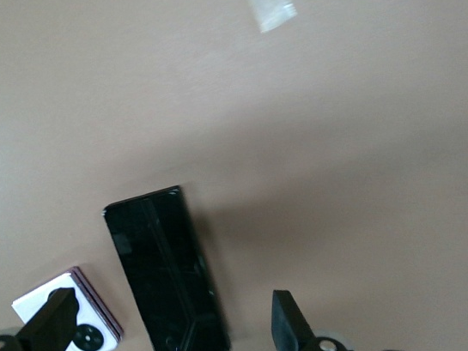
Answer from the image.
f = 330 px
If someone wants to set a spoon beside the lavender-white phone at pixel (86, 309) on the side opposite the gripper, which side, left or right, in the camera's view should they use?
Left

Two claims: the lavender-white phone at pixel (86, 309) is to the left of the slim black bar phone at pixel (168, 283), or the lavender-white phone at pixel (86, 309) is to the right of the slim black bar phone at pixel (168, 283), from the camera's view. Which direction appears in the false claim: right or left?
Right

